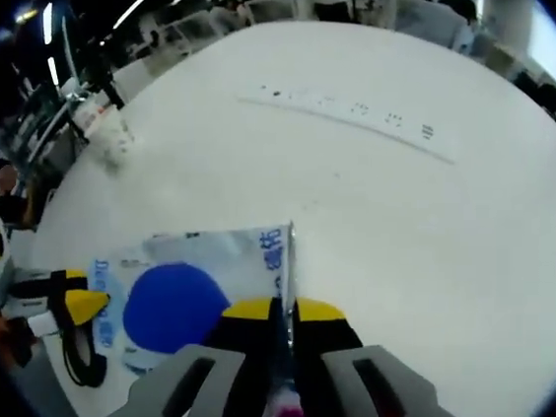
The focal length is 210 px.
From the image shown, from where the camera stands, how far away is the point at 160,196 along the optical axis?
202mm

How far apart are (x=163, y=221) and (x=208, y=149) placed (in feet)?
0.314

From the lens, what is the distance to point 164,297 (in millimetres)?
132

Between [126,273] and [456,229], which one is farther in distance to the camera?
[126,273]

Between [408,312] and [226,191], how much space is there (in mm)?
178

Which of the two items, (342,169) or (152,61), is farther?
(152,61)

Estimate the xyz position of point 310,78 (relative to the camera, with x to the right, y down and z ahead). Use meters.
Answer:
(0.048, -0.197, 0.269)

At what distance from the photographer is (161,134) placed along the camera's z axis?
0.272 m

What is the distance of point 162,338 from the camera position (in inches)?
4.55

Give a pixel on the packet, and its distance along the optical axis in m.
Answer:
[187, 296], 0.130 m

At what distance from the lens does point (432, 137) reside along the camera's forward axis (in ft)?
0.573

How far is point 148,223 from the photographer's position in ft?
0.615

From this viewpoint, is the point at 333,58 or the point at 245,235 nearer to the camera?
the point at 245,235

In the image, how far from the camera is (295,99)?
24.3 centimetres

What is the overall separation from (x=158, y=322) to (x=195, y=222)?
94 mm

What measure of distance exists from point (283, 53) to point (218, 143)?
0.951ft

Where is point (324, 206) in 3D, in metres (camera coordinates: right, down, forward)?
(0.037, -0.001, 0.161)

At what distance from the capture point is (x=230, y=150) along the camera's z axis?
21.4cm
